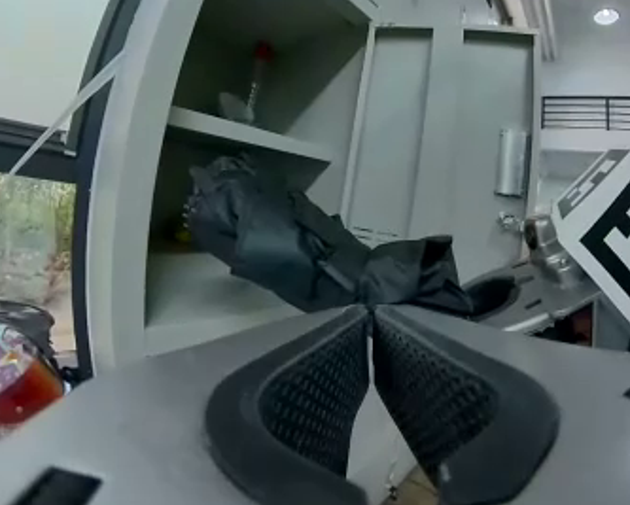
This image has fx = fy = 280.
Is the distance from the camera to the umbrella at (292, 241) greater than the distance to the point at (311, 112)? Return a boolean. False
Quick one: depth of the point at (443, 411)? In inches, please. 3 in
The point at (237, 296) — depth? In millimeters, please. 381 mm
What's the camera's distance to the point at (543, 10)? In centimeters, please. 304 cm
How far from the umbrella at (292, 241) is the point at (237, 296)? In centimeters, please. 22 cm
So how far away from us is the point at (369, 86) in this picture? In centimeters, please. 36 cm
